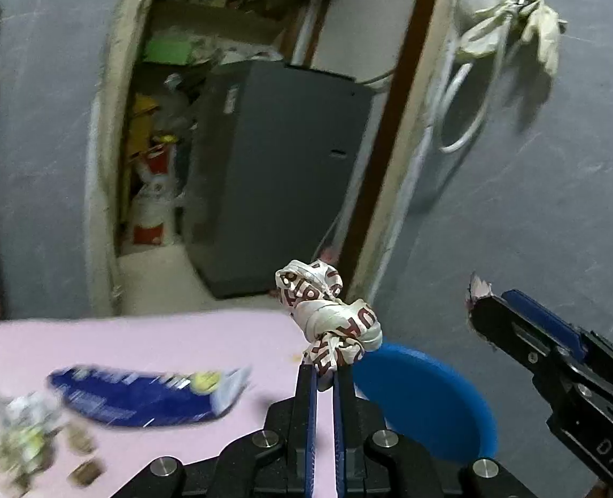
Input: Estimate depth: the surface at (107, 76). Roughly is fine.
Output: roughly 17 inches
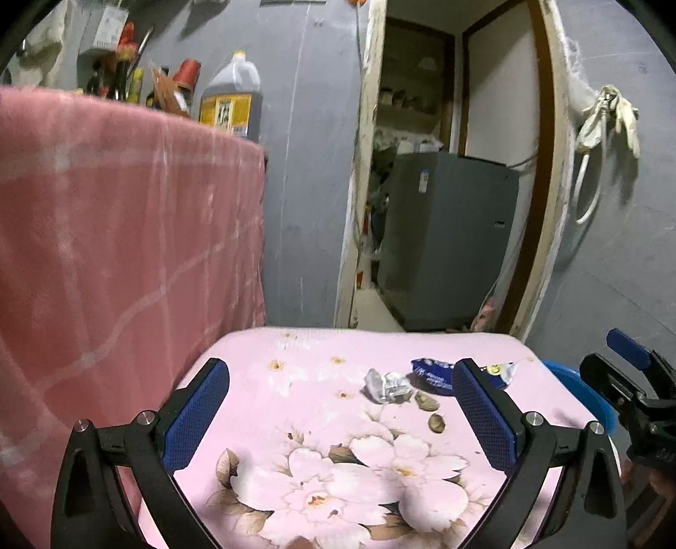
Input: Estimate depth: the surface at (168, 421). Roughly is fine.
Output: roughly 2 inches
